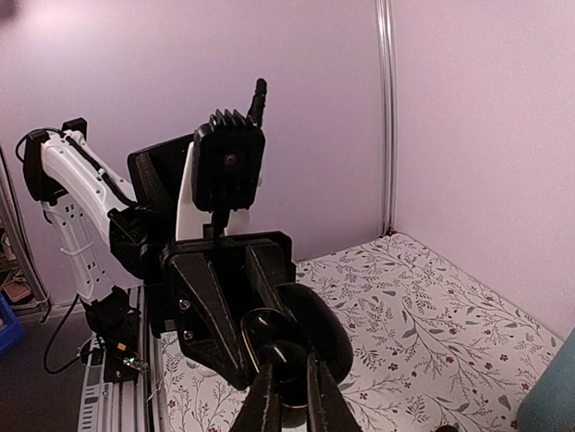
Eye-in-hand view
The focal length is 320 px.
<question>Between the spot at (492, 55) and the spot at (441, 391), which is further from where the shot was taken?
A. the spot at (441, 391) B. the spot at (492, 55)</question>
<answer>B</answer>
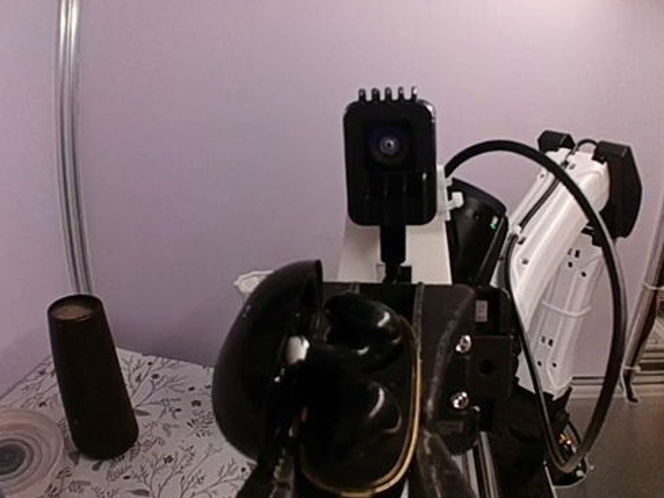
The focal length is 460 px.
<question>Between the spot at (602, 367) and the spot at (266, 342), which is further from where the shot was taken?
A. the spot at (266, 342) B. the spot at (602, 367)</question>
<answer>B</answer>
